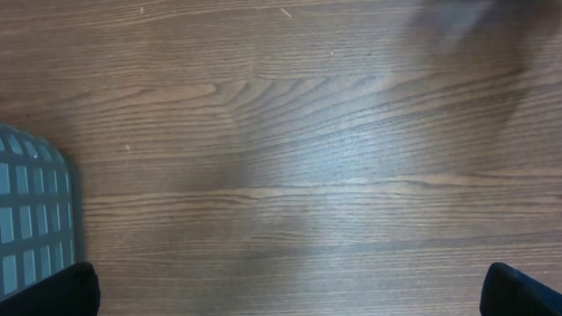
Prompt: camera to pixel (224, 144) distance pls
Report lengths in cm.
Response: about 41.9 centimetres

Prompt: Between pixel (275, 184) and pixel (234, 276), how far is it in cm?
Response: about 11.2 centimetres

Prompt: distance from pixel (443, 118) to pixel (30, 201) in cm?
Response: about 42.4 centimetres

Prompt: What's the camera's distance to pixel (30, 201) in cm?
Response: about 30.9 centimetres

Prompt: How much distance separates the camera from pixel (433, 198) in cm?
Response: about 40.9 centimetres

